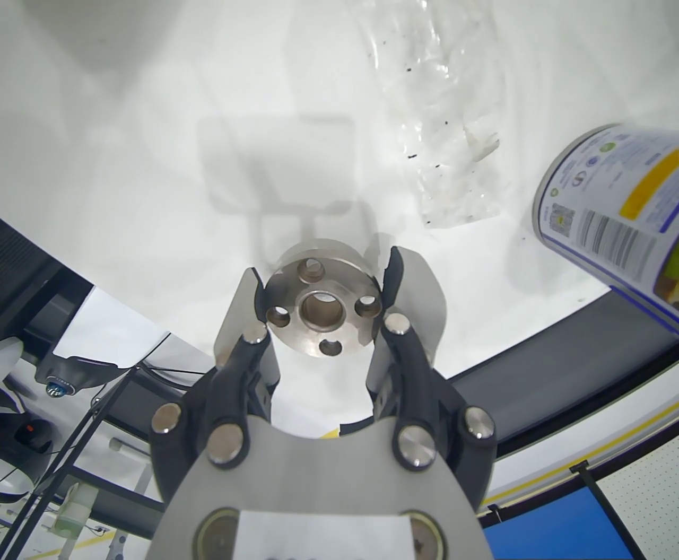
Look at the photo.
d(point (367,306), point (304,236)) (cm) ... 4.7
distance from the white table at pixel (158,132) to point (163,460) (cm) ... 11.9
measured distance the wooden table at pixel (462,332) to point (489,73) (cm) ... No wooden table in this image.
